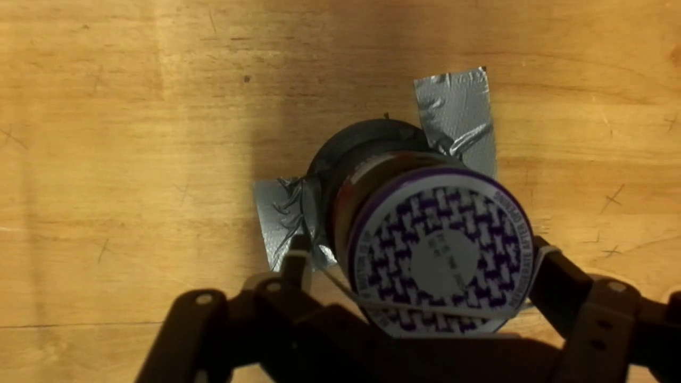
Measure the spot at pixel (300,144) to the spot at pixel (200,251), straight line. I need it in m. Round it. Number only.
0.10
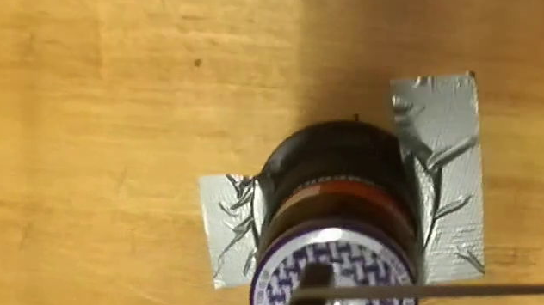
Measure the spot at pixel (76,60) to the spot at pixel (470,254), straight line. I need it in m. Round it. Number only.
0.25
